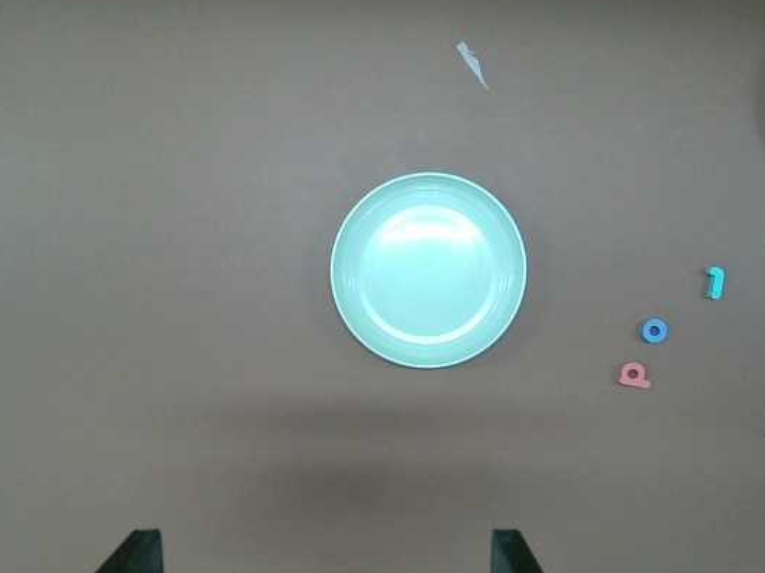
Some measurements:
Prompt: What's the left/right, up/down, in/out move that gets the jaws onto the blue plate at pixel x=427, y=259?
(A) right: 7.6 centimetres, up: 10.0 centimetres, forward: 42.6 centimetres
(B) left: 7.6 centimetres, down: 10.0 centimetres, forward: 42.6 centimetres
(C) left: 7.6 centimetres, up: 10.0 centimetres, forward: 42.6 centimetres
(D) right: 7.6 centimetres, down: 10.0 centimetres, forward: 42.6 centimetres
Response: (A) right: 7.6 centimetres, up: 10.0 centimetres, forward: 42.6 centimetres

